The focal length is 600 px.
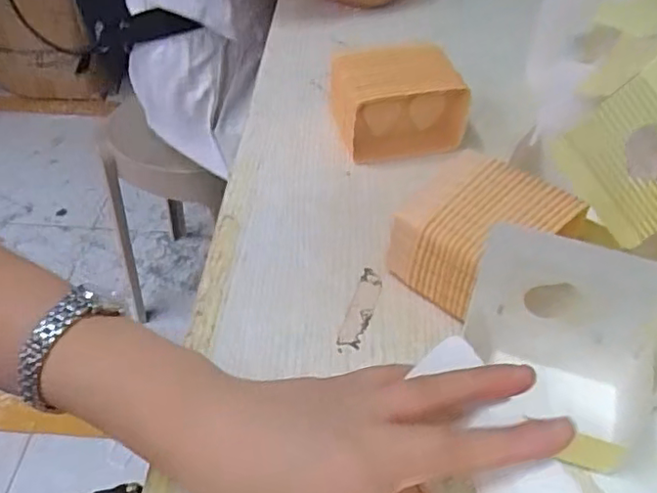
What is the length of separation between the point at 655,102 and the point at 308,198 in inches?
10.19

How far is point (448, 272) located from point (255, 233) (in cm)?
16.0

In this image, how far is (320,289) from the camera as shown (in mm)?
431

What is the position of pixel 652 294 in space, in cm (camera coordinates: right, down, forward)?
(17.2, 2.6, 32.0)

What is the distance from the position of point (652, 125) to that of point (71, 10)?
169.2 cm

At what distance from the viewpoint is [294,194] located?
0.50m

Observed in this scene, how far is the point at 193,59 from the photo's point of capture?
805mm

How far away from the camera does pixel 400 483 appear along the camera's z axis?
251 mm

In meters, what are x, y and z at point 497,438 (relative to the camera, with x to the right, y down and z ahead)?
(0.068, 0.078, 0.244)

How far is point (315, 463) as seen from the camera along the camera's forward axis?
24.4cm

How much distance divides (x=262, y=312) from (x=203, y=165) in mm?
542

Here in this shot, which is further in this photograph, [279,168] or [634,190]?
[279,168]

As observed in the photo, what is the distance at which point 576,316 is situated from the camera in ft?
1.13

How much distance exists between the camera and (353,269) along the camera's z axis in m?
0.44

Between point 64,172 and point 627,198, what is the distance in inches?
62.23

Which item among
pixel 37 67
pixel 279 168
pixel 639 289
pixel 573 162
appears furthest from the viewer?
pixel 37 67

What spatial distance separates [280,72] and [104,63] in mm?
1361

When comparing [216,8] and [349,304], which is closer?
[349,304]

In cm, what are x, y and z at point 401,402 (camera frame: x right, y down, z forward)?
(3.2, 6.9, 26.7)

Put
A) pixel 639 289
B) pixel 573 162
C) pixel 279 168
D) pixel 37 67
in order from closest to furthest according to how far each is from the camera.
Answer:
pixel 639 289 < pixel 573 162 < pixel 279 168 < pixel 37 67

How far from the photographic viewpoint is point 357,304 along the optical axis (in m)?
0.42

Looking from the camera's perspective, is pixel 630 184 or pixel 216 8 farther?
pixel 216 8

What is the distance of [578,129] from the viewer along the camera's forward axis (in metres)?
0.39
